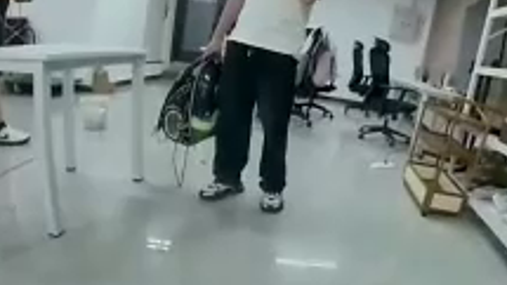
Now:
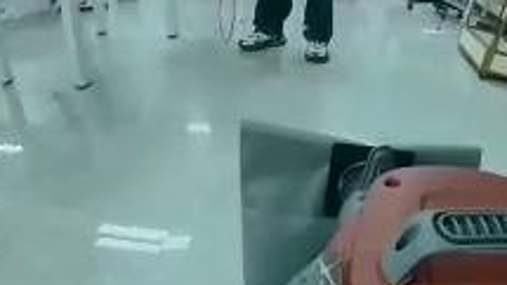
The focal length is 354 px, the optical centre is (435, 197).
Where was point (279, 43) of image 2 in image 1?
[237, 191]
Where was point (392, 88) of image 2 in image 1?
[339, 236]
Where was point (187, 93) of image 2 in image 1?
[152, 240]
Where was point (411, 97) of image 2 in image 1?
[356, 245]
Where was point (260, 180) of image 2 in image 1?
out of view
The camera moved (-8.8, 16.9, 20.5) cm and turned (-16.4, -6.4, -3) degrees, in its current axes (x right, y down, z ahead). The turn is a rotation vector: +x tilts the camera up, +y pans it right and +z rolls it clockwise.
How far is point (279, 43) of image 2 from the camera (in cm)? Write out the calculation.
Same point in image 1: (237, 191)
Lens distortion: too large to triangulate
Depth ≈ 175.3 cm
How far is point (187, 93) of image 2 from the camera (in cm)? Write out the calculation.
Same point in image 1: (152, 240)
Lens distortion: too large to triangulate
Depth ≈ 117.3 cm
